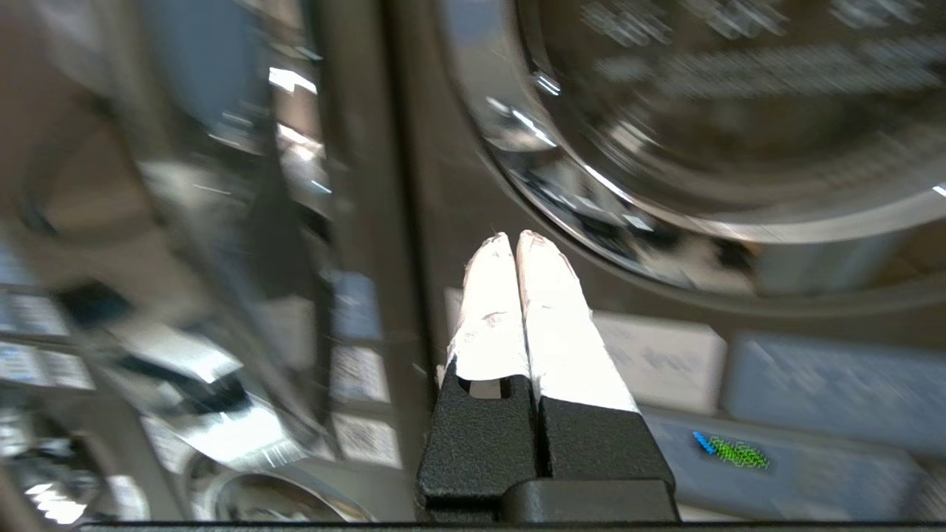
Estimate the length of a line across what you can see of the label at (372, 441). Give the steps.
True size ≈ 10.3 cm
Edges: (336, 435), (398, 446)
Apparent size = √((398 - 336)² + (446 - 435)²) = 63 px
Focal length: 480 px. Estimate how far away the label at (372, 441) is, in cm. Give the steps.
Depth = focal length · true size / apparent size = 480 · 10.3 / 63 = 78.5 cm
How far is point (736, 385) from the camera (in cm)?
45.3
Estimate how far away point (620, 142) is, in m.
0.400
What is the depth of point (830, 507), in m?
0.470
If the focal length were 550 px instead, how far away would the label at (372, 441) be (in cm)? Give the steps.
Depth = focal length · true size / apparent size = 550 · 10.3 / 63 = 89.9 cm
